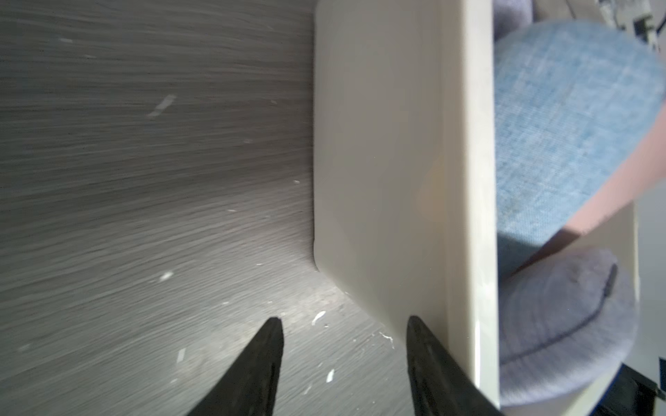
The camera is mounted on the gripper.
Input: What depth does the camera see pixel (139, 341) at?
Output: 15.9 centimetres.
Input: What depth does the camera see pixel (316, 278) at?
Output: 22.8 centimetres.
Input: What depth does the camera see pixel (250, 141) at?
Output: 19.8 centimetres.
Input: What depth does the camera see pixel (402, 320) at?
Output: 11.3 centimetres.
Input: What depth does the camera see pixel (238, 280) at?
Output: 19.2 centimetres.
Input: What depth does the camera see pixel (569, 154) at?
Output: 9.1 centimetres.
